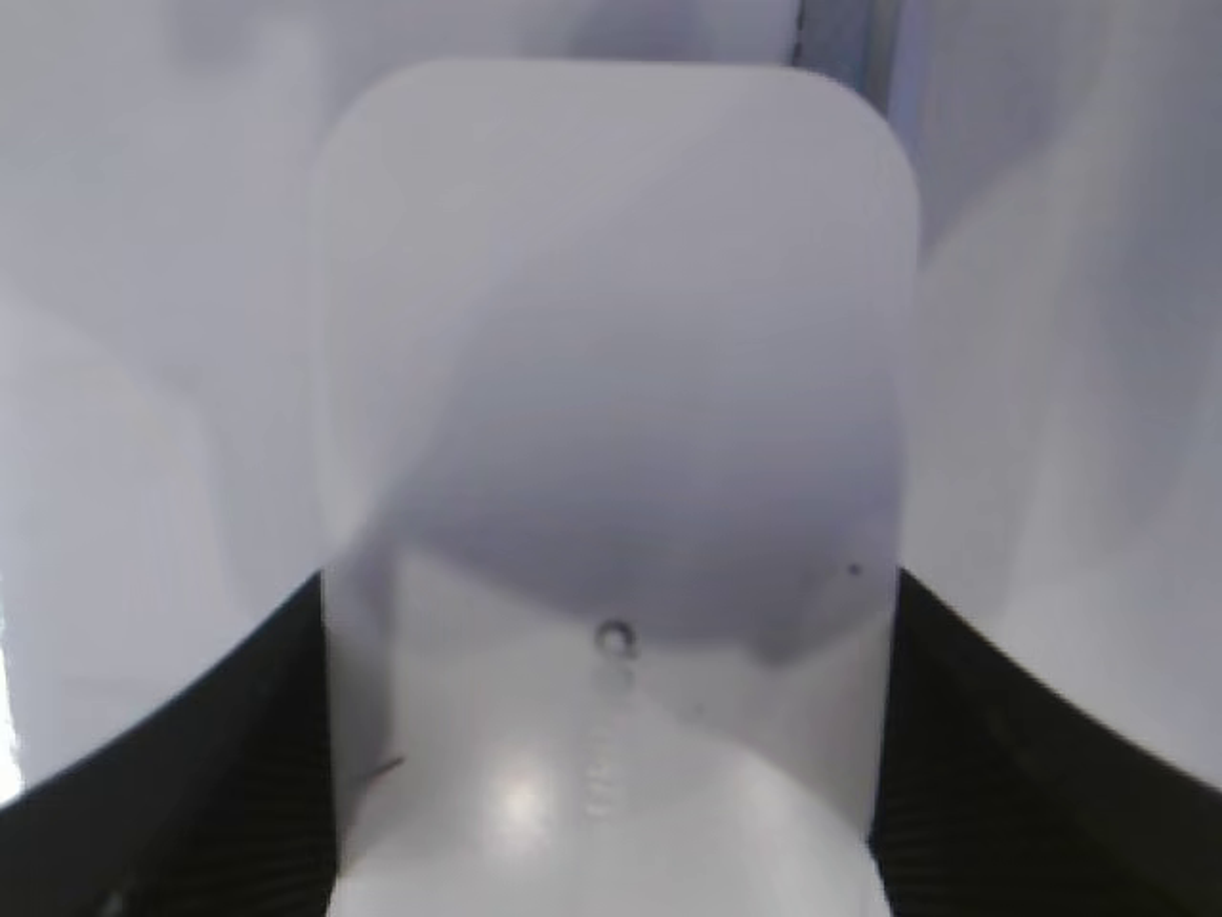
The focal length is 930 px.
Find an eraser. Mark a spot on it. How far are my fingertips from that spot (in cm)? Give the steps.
Where the fingertips would meet: pixel (606, 620), depth ≈ 12.1 cm
Eraser: pixel (611, 384), depth ≈ 9.4 cm
Forward = object depth - fingertip depth = 9.4 - 12.1 = -2.7 cm
Right of the fingertips ≈ 0.1 cm
Down from the fingertips ≈ -2.9 cm
Straight-line distance = √(forward² + right² + down²) = √((-2.7)² + 0.1² + (-2.9)²) = 4.0 cm
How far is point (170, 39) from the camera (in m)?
0.13
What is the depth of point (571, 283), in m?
0.09
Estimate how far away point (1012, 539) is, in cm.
16.9
